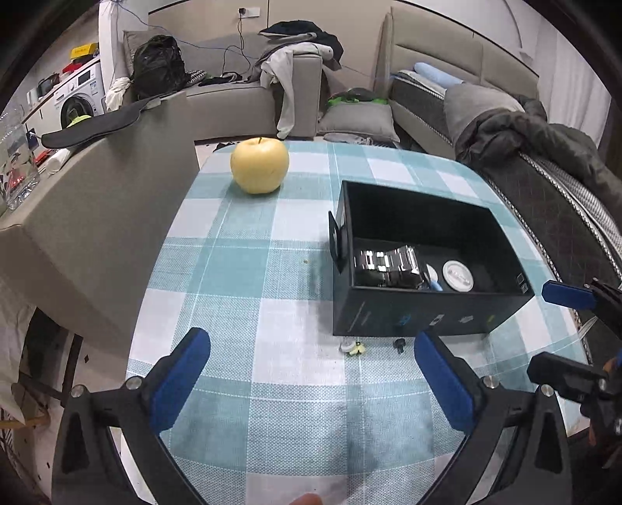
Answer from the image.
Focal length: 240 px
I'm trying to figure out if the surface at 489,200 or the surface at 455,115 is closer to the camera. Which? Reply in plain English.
It looks like the surface at 489,200 is nearer.
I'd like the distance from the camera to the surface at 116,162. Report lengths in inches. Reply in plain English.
Roughly 8 in from the viewpoint.
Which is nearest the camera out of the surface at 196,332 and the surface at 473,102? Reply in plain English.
Looks like the surface at 196,332.
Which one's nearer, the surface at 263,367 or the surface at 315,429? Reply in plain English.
The surface at 315,429 is closest.
